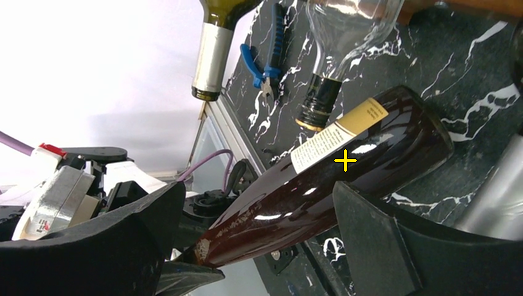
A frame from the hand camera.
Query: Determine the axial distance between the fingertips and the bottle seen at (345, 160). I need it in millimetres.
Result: 39 mm
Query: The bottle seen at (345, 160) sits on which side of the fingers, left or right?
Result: right
